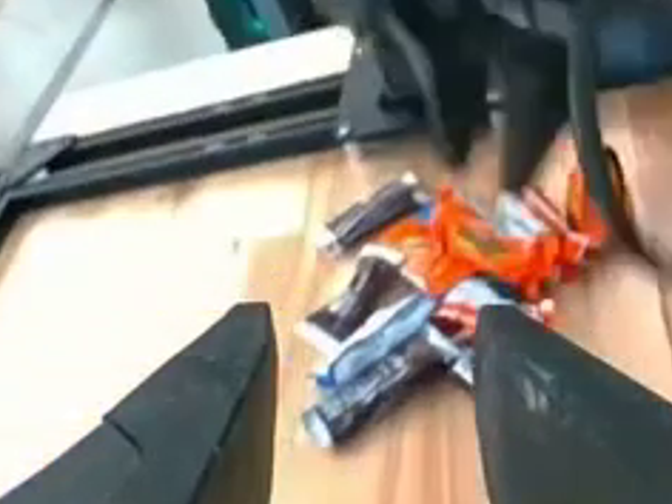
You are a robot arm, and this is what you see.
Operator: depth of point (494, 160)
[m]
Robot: It's about 0.613 m away.
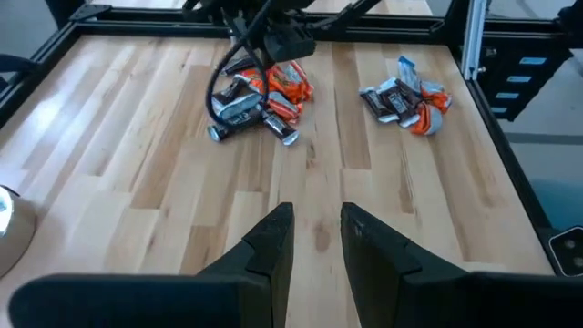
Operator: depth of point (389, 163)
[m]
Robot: It's about 0.402 m away.
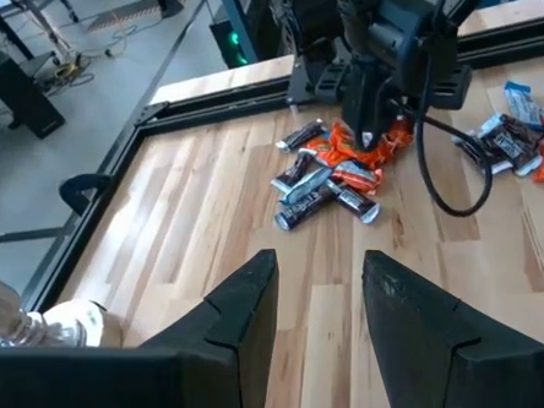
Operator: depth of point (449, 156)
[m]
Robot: It's about 0.485 m away.
